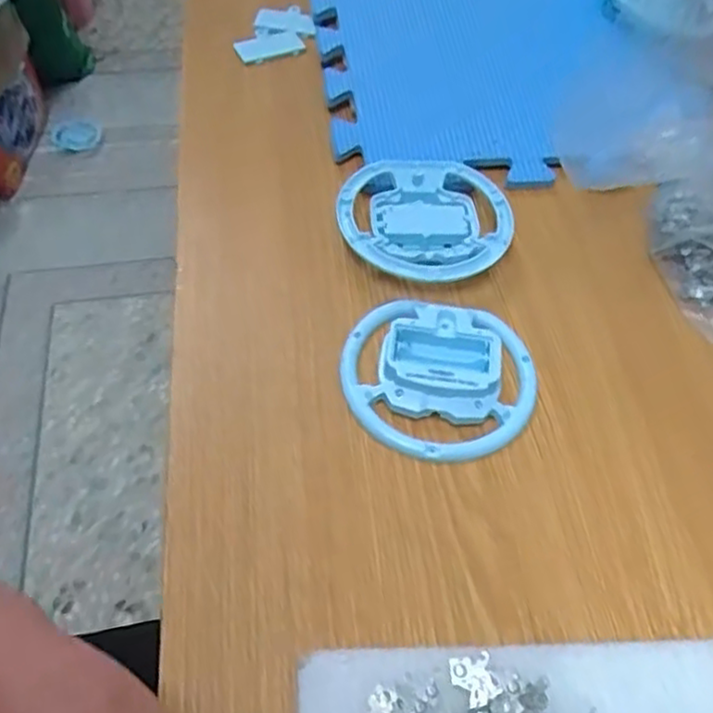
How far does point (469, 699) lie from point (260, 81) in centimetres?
48.1

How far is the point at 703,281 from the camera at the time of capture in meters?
0.440

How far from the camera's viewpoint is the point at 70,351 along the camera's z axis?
4.597ft

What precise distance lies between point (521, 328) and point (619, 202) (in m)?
0.149

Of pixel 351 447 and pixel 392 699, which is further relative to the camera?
pixel 351 447

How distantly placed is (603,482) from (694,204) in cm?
22.2

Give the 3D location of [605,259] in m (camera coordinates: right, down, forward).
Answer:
(0.161, -0.063, 0.462)

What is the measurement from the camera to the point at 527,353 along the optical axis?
399mm

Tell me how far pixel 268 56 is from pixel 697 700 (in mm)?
543

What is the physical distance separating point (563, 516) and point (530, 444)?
4.1 centimetres

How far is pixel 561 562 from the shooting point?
1.102ft

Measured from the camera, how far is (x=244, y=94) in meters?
0.579

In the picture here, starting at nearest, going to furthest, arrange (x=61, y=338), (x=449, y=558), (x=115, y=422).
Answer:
(x=449, y=558)
(x=115, y=422)
(x=61, y=338)

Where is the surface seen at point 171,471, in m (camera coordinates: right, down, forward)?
(-0.093, 0.058, 0.360)

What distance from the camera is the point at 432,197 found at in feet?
1.541

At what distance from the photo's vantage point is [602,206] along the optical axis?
49.6cm

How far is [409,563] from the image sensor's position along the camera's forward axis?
32.7cm

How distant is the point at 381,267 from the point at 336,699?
23.4 cm

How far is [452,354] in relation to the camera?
0.385 metres

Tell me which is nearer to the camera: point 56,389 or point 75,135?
point 56,389

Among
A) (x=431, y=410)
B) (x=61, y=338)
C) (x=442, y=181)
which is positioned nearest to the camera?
(x=431, y=410)

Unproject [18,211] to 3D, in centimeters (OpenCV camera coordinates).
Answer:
(-81.9, -35.2, 173.2)

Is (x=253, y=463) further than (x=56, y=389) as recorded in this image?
No
